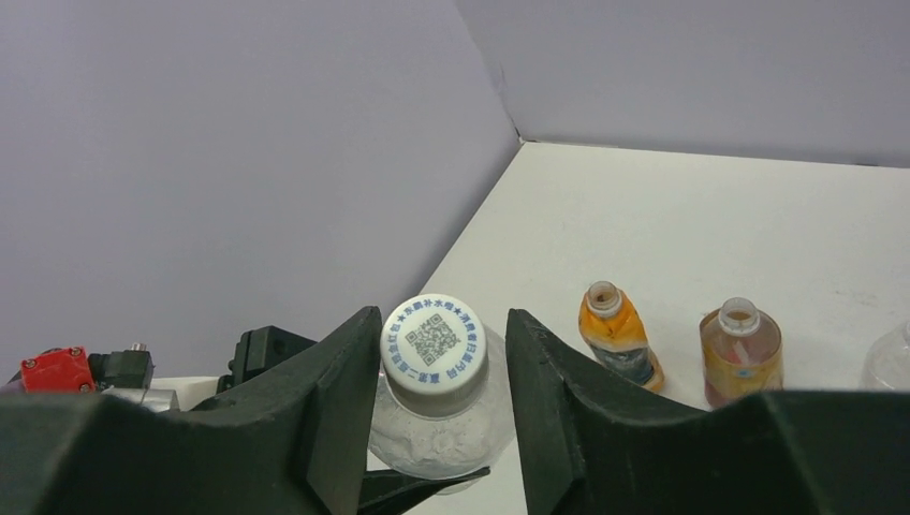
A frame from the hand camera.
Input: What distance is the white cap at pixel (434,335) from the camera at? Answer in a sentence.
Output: The camera is separated from the white cap at pixel (434,335) by 0.129 meters.
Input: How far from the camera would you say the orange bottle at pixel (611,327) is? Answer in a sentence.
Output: The orange bottle at pixel (611,327) lies at roughly 0.432 meters from the camera.
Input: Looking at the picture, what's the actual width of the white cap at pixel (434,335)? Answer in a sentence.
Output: A grasp on the white cap at pixel (434,335) requires a jaw opening of about 0.029 meters.
